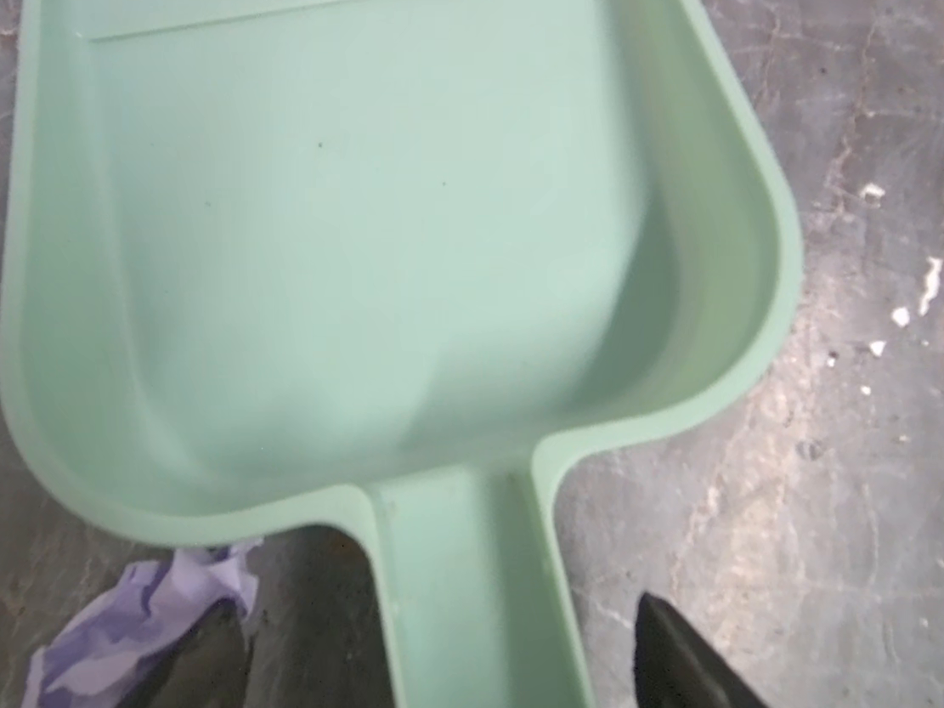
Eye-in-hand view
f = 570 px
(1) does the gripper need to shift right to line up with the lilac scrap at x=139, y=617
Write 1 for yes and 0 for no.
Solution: 0
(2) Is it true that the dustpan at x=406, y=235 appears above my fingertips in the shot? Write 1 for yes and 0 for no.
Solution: 1.
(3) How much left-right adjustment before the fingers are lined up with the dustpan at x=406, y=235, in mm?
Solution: The lateral shift required before the jaws line up with the dustpan is 7 millimeters to the left.
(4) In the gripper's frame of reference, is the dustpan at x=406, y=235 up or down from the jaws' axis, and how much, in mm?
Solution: The gripper's vertical error to the dustpan at x=406, y=235, expressed in its own frame, is 42 millimeters up.
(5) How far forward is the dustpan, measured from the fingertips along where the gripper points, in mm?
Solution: Depth-wise, along the approach, the dustpan lies in front of the fingers by 60 millimeters.
